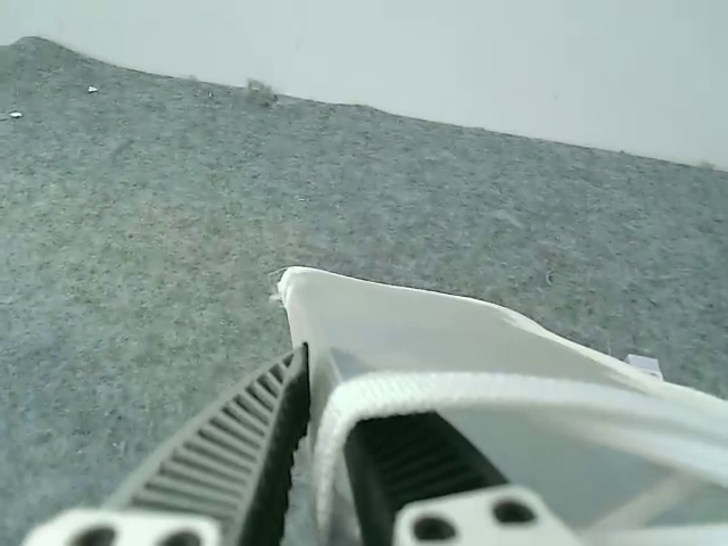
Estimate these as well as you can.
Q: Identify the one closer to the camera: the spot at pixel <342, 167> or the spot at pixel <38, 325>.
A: the spot at pixel <38, 325>
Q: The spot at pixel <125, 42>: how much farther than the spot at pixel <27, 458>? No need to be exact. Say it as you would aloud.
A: thirty-one centimetres
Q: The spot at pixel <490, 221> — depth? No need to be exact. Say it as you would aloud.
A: thirty-nine centimetres
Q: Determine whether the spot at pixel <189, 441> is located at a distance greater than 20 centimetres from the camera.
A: no
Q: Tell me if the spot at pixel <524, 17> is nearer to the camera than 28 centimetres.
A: no
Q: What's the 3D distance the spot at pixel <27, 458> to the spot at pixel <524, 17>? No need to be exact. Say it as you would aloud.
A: forty-seven centimetres
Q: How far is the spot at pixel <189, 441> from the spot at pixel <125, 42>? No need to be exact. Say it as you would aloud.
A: fifty-nine centimetres
